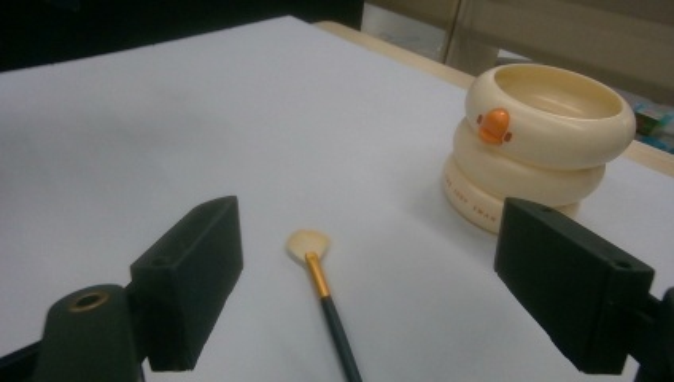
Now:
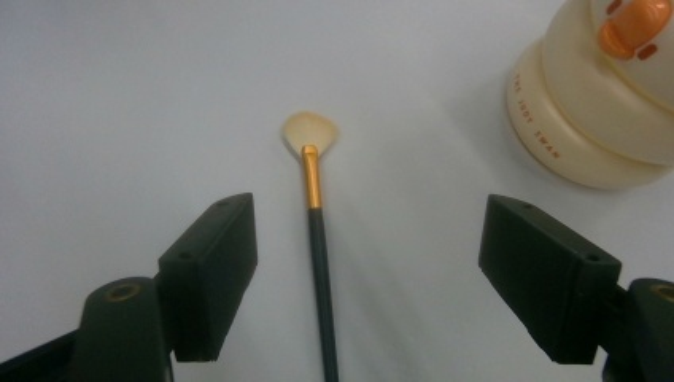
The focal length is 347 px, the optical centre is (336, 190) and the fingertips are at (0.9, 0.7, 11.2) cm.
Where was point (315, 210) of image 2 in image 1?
[326, 298]
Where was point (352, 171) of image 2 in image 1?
[347, 265]
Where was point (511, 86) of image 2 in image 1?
[445, 184]
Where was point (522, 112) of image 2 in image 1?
[458, 197]
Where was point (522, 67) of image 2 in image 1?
[447, 170]
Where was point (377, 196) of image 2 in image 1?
[373, 280]
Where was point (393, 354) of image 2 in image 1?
out of view
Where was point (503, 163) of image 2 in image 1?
[459, 236]
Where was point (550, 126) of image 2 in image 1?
[480, 200]
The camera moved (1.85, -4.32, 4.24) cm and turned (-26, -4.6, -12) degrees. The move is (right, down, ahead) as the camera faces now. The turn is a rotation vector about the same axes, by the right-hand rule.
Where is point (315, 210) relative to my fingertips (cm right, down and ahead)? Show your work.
Same point in image 1: (326, 298)
Lens distortion: small
Corrected for the turn = (326, 298) rotated by (26, 4.6, 12) degrees = (349, 137)
Shift in y = 137 - 210 = -73 px
Pixels from centre = 137 - 190 = -53 px
Depth = (focal length · move down - pixels from centre · move ahead) / shift = (347 · (-4.32) - (-53) · 4.24) / (-73) = (-1499.04 - (-224.72)) / (-73) = -1274.32 / (-73) = 17.5 cm
Right of the camera = (x - centre x) · depth / focal length = (315 - 336) · 17.5 / 347 = -1.1 cm
Down from the camera = (y - centre y) · depth / focal length = (210 - 190) · 17.5 / 347 = 1.0 cm
Offset = (right, down, depth) - fingertips = (-1.1, 1.0, 17.5) - (0.9, 0.7, 11.2) = (-2.0, 0.3, 6.3) cm
Is that point where the fingertips would close? no
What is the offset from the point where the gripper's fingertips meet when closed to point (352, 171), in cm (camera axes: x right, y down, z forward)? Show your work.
Same point in image 1: (347, 265)
Lens distortion: small
Corrected for the turn = (347, 265) rotated by (26, 4.6, 12) degrees = (376, 110)
Shift in y = 110 - 171 = -61 px
Pixels from centre = 110 - 190 = -80 px
Depth = (focal length · move down - pixels from centre · move ahead) / shift = (347 · (-4.32) - (-80) · 4.24) / (-61) = (-1499.04 - (-339.2)) / (-61) = -1159.84 / (-61) = 19.0 cm
Right of the camera = (x - centre x) · depth / focal length = (352 - 336) · 19.0 / 347 = 0.9 cm
Down from the camera = (y - centre y) · depth / focal length = (171 - 190) · 19.0 / 347 = -1.0 cm
Offset = (right, down, depth) - fingertips = (0.9, -1.0, 19.0) - (0.9, 0.7, 11.2) = (0.0, -1.7, 7.8) cm
Is that point where the fingertips would close? no
